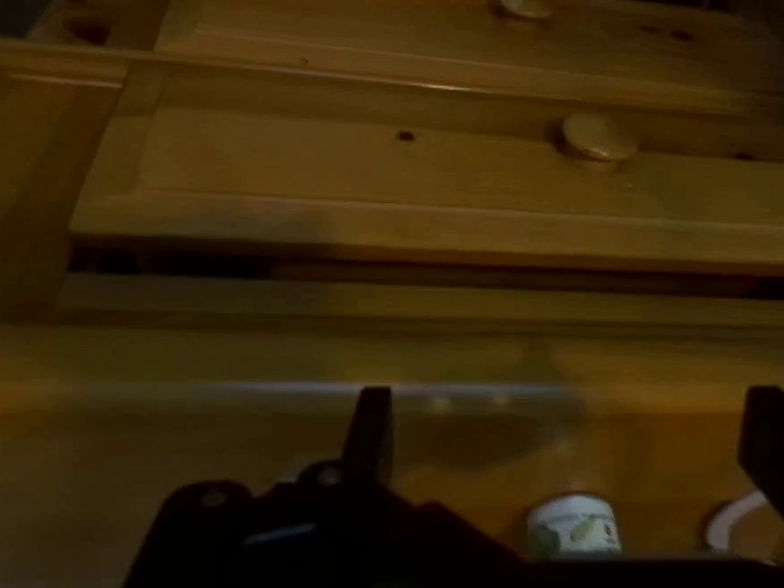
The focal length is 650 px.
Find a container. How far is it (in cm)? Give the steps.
Position in the image: (573, 527)
Opposite edges: (526, 529), (616, 522)
Size in the image = sqrt((616 - 526)^2 + (529 - 522)^2) = 90 px
True size ≈ 4.2 cm
Distance = focal length * true size / size in the image = 650 * 4.2 / 90 = 30.3 cm
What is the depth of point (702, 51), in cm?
54.4
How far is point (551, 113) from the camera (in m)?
0.435
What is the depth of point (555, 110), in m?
0.436
